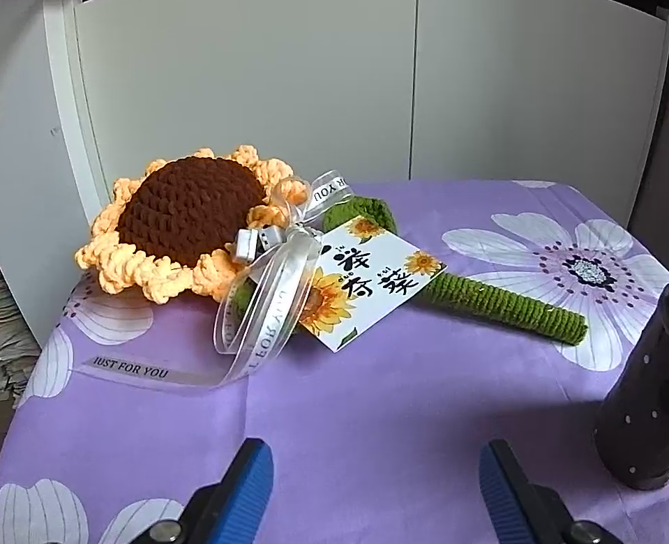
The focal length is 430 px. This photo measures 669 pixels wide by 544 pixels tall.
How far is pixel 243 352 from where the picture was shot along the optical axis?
0.791 ft

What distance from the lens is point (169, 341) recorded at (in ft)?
0.95

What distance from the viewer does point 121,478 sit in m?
0.20

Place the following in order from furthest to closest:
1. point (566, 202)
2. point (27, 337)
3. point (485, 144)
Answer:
point (27, 337), point (485, 144), point (566, 202)

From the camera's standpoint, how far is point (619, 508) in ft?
0.53

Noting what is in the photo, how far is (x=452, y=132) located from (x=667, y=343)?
23.87 inches

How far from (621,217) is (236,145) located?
2.674 ft

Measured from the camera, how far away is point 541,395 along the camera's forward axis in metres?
0.23

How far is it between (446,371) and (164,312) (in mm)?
216

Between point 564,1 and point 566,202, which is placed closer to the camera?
point 566,202

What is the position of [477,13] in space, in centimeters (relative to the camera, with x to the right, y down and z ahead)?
(20.9, -42.3, 56.7)

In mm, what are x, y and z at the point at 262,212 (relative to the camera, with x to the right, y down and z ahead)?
(-56, -47, 327)

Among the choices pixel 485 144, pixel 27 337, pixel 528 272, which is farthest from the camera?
pixel 27 337

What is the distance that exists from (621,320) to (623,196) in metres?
0.68

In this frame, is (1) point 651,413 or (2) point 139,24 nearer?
(1) point 651,413

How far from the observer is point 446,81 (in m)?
0.63

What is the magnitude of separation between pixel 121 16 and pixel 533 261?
65.1 centimetres

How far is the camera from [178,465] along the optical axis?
0.673 ft

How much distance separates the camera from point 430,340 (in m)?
0.28

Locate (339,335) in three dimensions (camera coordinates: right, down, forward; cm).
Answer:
(0.3, 3.8, 25.3)

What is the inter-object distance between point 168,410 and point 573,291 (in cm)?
31.9

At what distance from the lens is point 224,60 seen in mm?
576
